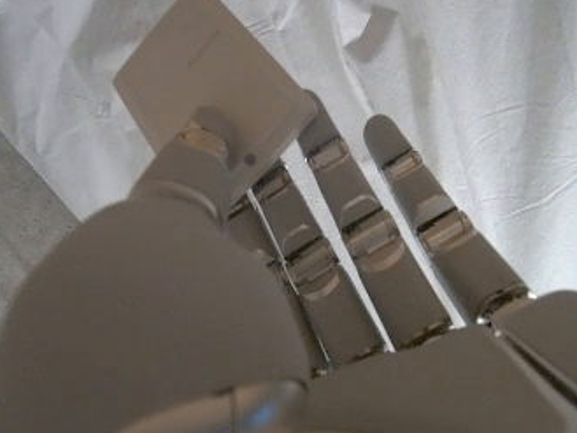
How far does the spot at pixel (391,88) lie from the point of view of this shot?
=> Around 0.574 meters.
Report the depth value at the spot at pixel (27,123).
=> About 0.836 meters.
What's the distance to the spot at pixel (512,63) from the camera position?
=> Roughly 0.530 meters from the viewpoint.
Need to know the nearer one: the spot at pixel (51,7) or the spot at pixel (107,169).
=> Looks like the spot at pixel (51,7).
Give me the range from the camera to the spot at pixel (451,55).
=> Roughly 0.545 meters.
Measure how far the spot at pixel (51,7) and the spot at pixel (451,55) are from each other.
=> I get 0.659 meters.
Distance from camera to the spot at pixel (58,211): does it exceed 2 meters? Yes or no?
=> No
